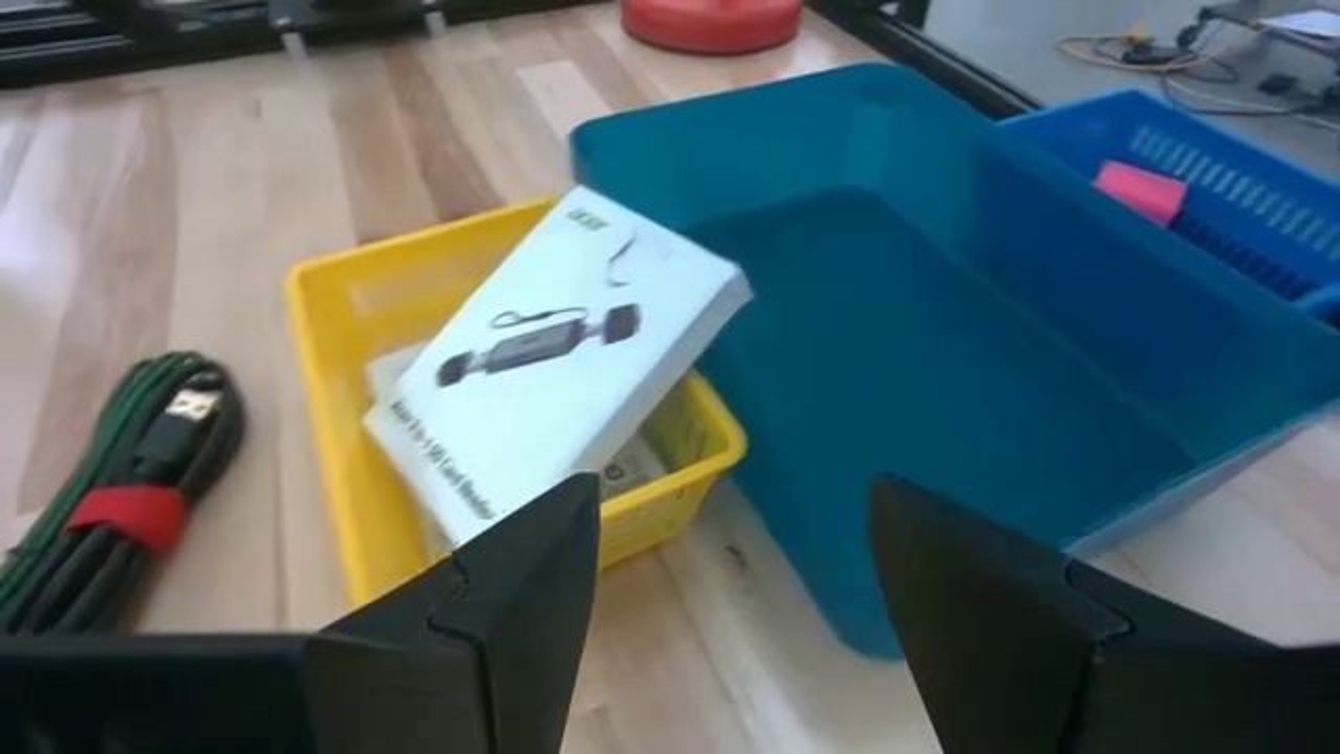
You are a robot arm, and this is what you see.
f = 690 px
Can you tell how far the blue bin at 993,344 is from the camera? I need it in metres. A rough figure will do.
0.31 m.
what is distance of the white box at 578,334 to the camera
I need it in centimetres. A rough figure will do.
22 cm.
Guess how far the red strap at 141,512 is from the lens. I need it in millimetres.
226 mm.
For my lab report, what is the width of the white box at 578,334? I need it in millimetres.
117 mm.
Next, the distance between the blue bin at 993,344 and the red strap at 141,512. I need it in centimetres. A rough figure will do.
34 cm.
